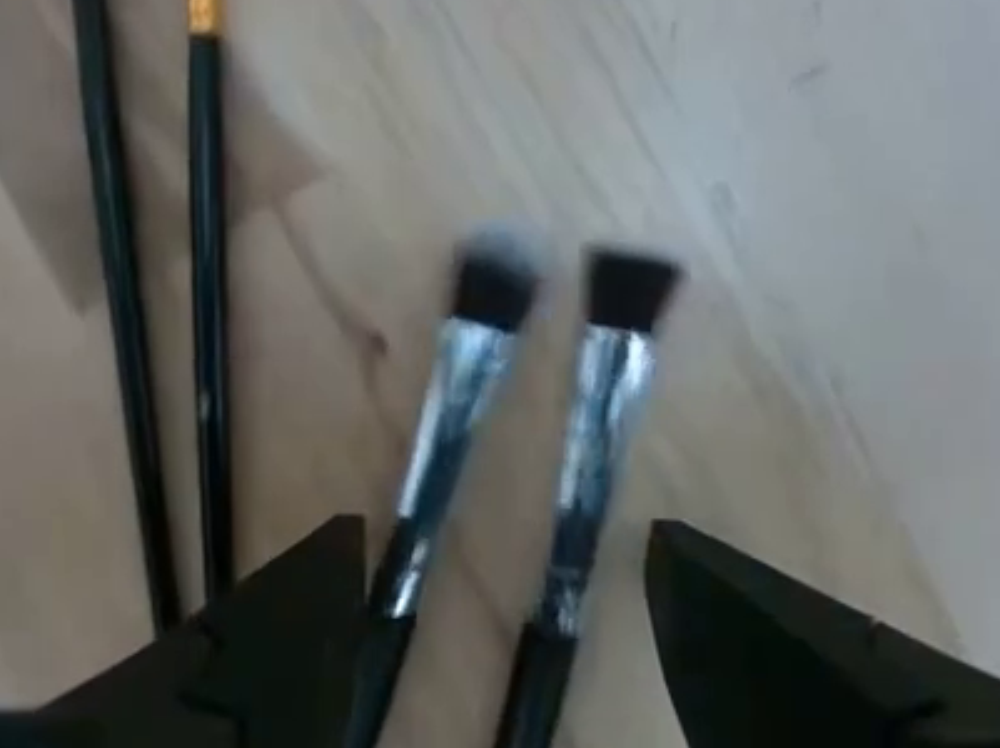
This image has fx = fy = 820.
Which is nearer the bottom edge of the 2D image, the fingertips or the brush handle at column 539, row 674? the brush handle at column 539, row 674
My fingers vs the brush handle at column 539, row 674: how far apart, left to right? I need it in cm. 0.4 to the right
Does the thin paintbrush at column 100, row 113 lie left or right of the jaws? left
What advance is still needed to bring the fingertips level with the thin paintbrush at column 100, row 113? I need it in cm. 2.0
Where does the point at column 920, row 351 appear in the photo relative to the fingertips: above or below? above
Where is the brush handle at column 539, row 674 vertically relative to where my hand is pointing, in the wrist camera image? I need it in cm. 1.8 down
